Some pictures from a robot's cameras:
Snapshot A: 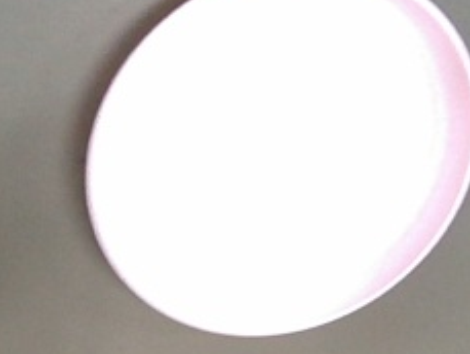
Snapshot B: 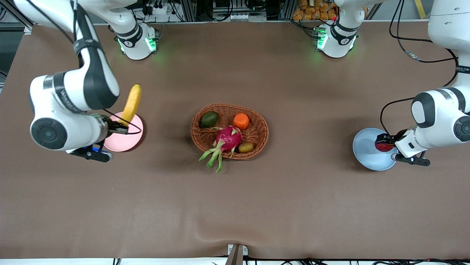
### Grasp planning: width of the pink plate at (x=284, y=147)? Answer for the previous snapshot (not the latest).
~19.8 cm

